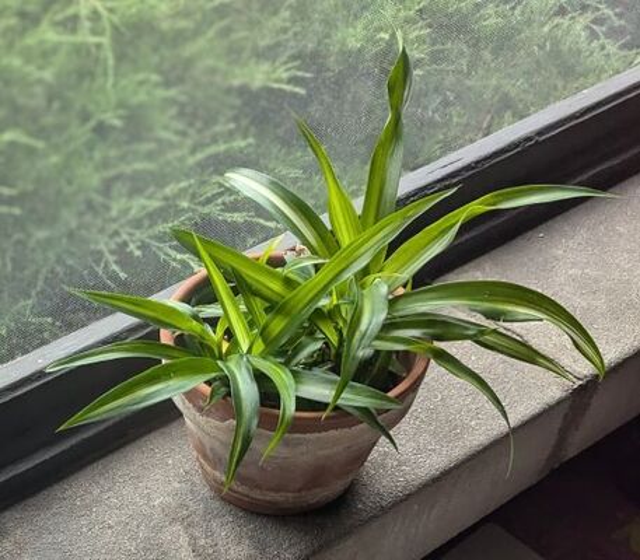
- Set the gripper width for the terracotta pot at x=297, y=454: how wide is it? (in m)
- 0.151 meters
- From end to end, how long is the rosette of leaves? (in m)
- 0.328 meters
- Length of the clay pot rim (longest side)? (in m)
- 0.146 meters
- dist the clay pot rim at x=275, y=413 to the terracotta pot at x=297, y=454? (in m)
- 0.043 meters
